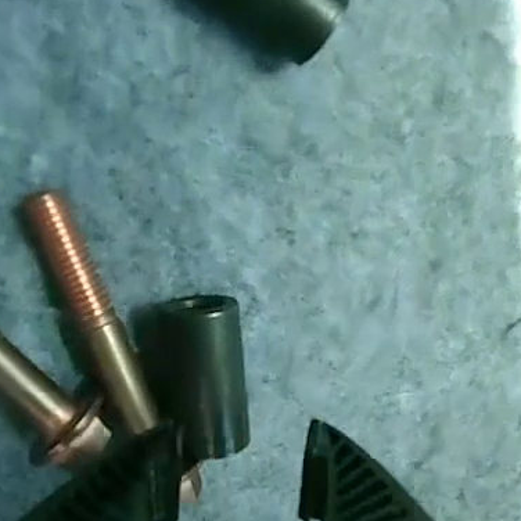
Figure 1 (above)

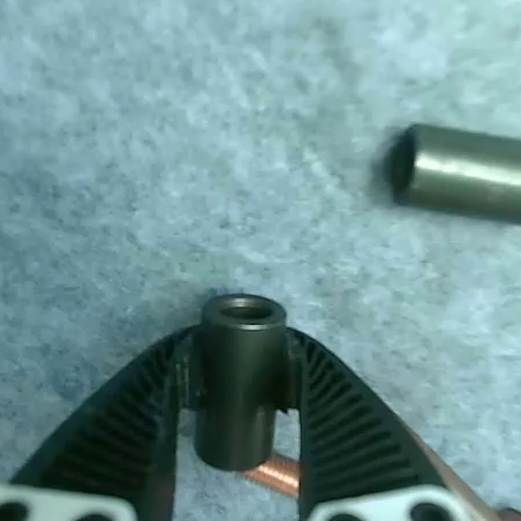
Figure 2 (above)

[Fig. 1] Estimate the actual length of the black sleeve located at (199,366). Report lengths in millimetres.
Looks like 36 mm.
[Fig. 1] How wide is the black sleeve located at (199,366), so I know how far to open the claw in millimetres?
Around 22 mm, I'd say.
